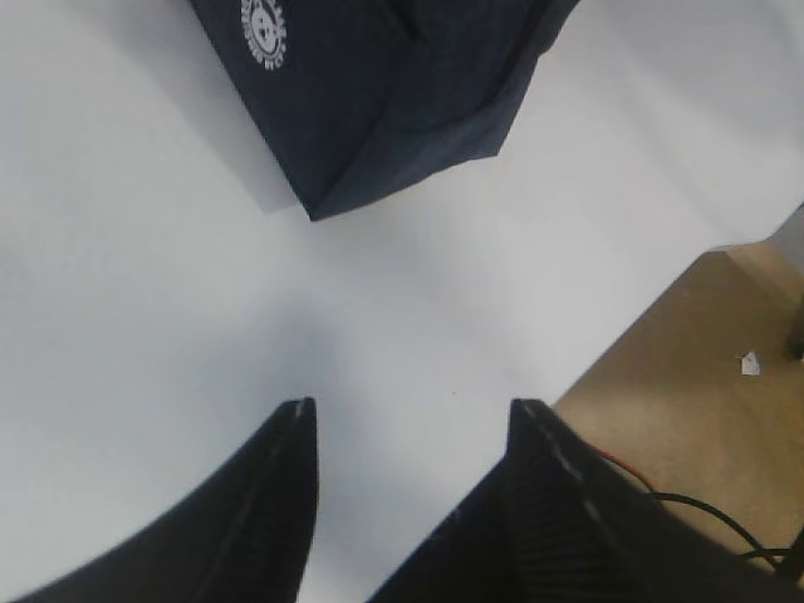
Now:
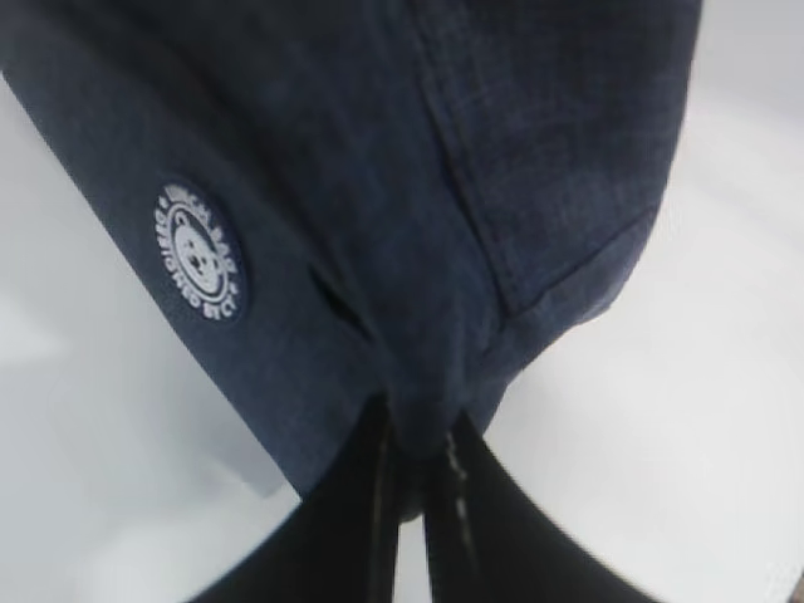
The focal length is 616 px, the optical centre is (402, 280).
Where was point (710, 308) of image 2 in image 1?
[573, 213]
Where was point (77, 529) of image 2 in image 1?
[167, 254]
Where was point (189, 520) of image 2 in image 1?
[235, 263]
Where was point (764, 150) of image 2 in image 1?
[634, 122]
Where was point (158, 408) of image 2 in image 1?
[223, 196]
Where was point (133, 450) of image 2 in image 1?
[205, 216]
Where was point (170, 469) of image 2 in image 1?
[226, 232]
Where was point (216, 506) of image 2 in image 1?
[252, 260]
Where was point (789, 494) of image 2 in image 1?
[592, 328]
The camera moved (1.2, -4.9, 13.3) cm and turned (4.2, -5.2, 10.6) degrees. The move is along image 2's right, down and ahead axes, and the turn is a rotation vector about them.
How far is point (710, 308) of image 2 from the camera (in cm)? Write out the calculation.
Match in image 1: (573, 213)
Lens distortion: small
Without the rotation = (573, 213) rotated by (-4.2, 5.2, -10.6) degrees = (622, 221)
Parallax in x = 622 - 710 = -88 px
Pixels from centre = 622 - 402 = 220 px
Depth = (focal length × move right - pixels from centre × move ahead) / parallax = (616 × 1.2 - 220 × 13.3) / (-88) = (739.2 - 2926) / (-88) = -2186.8 / (-88) = 24.9 cm
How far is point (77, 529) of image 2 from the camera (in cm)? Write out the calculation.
Match in image 1: (167, 254)
Lens distortion: small
Without the rotation = (167, 254) rotated by (-4.2, 5.2, -10.6) degrees = (232, 336)
Parallax in y = 336 - 529 = -193 px
Pixels from centre = 336 - 280 = 56 px
Depth = (focal length × move down - pixels from centre × move ahead) / parallax = (616 × (-4.9) - 56 × 13.3) / (-193) = (-3018.4 - 744.8) / (-193) = -3763.2 / (-193) = 19.5 cm
